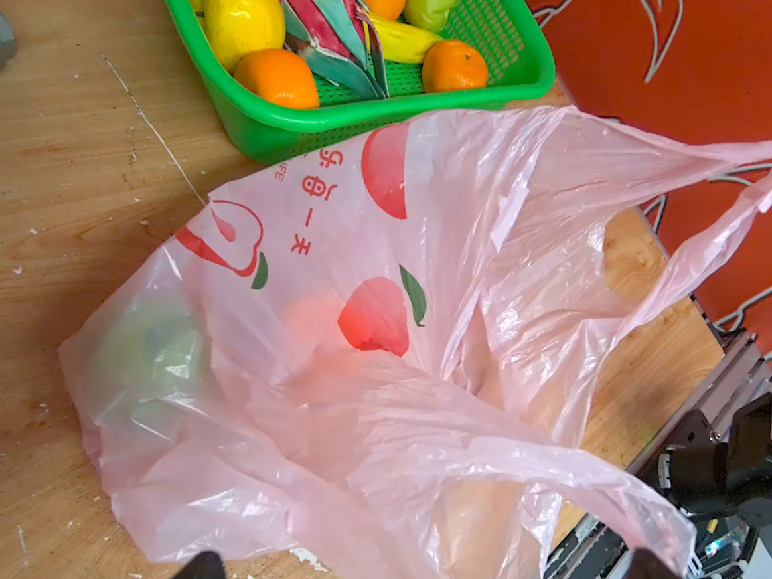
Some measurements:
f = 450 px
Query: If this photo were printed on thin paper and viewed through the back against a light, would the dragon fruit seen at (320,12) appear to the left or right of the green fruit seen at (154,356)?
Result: left
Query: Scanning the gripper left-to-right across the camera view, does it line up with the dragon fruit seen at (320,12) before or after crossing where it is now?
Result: before
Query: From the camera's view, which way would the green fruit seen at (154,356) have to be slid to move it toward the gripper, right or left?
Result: right
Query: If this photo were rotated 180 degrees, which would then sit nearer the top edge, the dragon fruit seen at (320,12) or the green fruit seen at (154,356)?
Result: the green fruit
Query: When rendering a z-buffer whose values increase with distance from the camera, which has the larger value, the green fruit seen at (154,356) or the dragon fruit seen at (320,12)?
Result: the dragon fruit
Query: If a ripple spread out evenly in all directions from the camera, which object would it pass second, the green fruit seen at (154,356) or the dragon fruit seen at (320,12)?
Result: the dragon fruit
